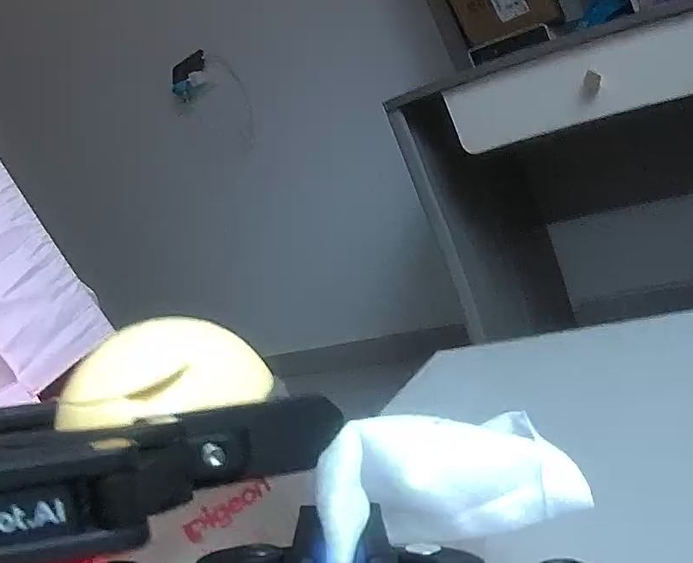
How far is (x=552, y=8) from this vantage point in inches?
51.86

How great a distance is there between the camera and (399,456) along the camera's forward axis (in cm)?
13.6

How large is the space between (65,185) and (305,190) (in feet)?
3.987

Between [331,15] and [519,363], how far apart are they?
158.9 centimetres

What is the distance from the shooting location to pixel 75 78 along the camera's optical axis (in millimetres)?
2299

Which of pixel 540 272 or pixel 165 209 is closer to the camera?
pixel 540 272

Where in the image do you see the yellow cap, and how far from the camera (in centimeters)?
[168,382], 15.1 centimeters

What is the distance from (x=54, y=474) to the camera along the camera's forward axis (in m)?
0.095

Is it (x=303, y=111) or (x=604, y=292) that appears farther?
(x=303, y=111)

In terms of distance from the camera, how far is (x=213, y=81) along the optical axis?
202.5 centimetres

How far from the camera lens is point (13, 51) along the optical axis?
2392 mm

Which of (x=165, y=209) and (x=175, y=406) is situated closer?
(x=175, y=406)

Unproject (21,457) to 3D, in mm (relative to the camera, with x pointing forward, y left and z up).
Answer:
(95, 55, -28)

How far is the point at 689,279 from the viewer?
1464mm

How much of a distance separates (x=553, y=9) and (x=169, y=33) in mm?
1295

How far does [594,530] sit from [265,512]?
129mm

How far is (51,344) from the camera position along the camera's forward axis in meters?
0.658

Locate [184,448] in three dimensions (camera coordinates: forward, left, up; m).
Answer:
(0.131, 0.035, -0.035)

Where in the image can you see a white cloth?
[460, 472]
